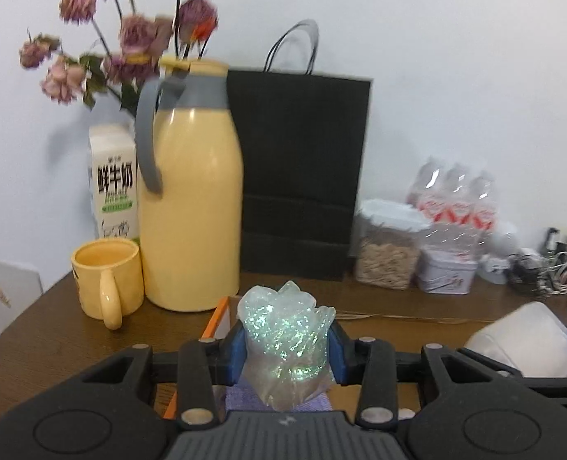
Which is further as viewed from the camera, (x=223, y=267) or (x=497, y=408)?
(x=223, y=267)

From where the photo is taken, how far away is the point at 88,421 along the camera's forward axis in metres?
0.046

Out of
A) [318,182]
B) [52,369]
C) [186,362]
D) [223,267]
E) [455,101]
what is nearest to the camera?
[186,362]

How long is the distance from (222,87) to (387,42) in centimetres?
34.9

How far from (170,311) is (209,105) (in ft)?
0.852

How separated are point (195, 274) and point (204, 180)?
0.375 ft

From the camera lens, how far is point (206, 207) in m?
0.345

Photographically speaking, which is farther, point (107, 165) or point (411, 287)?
point (411, 287)

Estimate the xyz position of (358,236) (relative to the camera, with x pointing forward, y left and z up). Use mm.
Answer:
(510, -126, -10)

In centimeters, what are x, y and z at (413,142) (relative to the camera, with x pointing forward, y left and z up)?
(53.6, -24.8, 17.1)

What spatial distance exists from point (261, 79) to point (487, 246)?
551 mm

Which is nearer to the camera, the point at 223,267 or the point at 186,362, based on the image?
the point at 186,362

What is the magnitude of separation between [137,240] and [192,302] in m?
0.169

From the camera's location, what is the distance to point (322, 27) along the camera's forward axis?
476 mm

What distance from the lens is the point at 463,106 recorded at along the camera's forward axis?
0.502 m

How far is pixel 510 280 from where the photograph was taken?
54.5 cm

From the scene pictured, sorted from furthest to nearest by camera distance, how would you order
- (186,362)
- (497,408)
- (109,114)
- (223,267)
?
(109,114)
(223,267)
(186,362)
(497,408)

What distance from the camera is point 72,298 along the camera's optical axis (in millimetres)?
358

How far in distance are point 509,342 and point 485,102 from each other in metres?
0.572

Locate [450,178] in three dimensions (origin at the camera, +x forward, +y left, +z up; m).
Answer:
(0.539, -0.328, 0.108)

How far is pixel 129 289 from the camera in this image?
341 mm

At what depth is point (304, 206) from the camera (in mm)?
472

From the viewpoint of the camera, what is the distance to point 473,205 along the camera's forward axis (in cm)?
52.5
